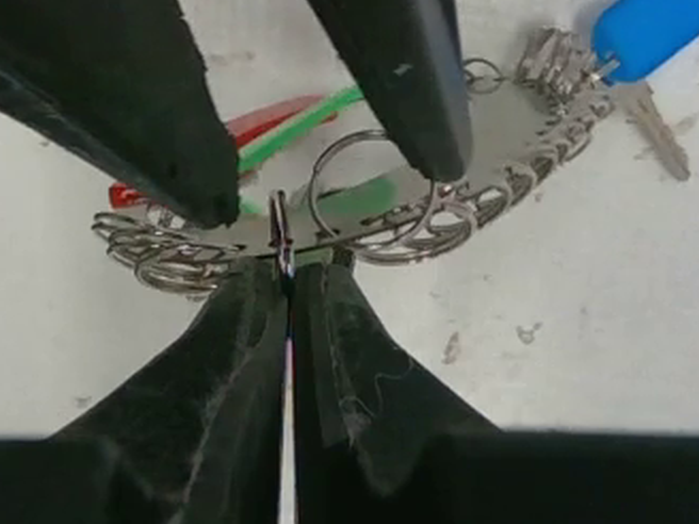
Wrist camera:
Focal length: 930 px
Q: Camera distance of the spot at (642, 56)? [centimeters]
A: Approx. 25.2 centimeters
Q: Depth estimate for the spot at (454, 162), please. [centimeters]
A: Approx. 11.8 centimeters
Q: Camera-to-spot at (35, 122) range? [centimeters]
A: Approx. 10.2 centimeters
Q: In this image, is the spot at (444, 107) over 7 centimeters away from the camera?
A: Yes
Q: Does the spot at (627, 18) or the spot at (77, 209) sit farther from the camera?
A: The spot at (77, 209)
